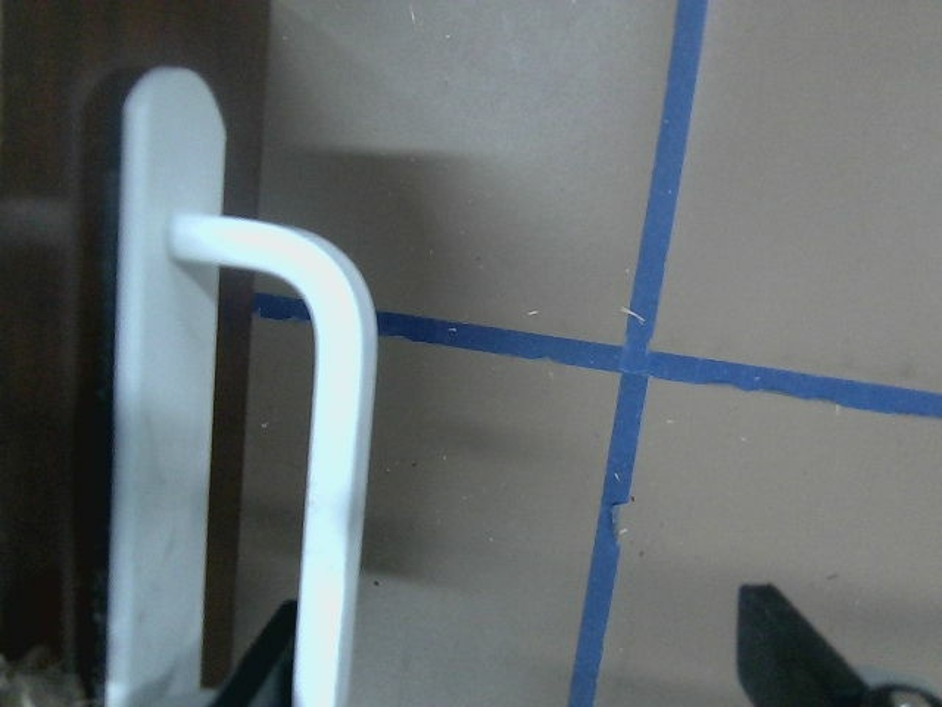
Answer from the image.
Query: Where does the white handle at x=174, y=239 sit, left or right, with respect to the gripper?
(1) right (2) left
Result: 2
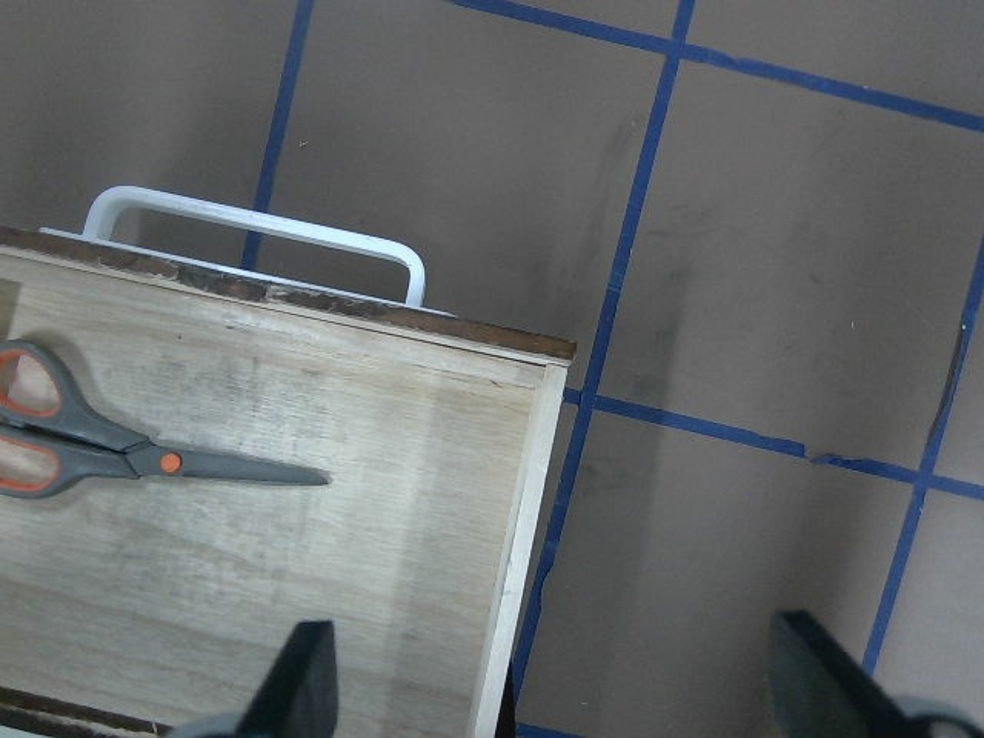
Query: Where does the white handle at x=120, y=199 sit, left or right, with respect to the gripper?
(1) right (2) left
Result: 2
